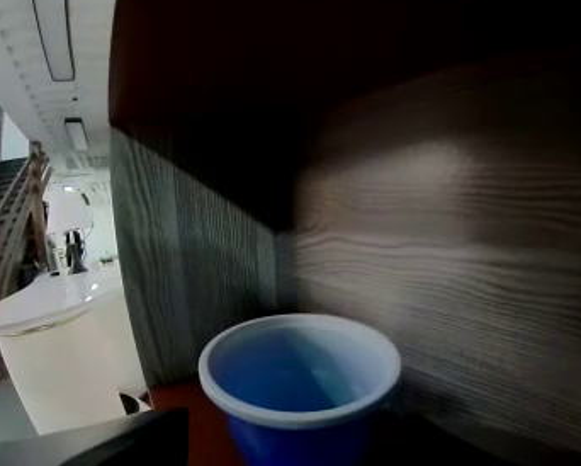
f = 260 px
### Depth to the side panel seen at (197, 276), please. No need to be exact. Reply in plain English.
It's 20 centimeters away.

### I'd like the distance from the camera to the back wall seen at (518, 293). No need to be exact. Reply in plain English.
The back wall seen at (518, 293) sits about 8 centimeters away.

### Give the depth of the point at (225, 318) relative to the camera. No need to be exact. Reply in plain English.
21 centimeters, roughly.

### how far away is the point at (206, 322) from the camera in this shot
No need to be exact. Reply in plain English.
About 20 centimeters.

### depth of the point at (500, 131)
No need to be exact. Reply in plain English.
Its depth is about 9 centimeters.

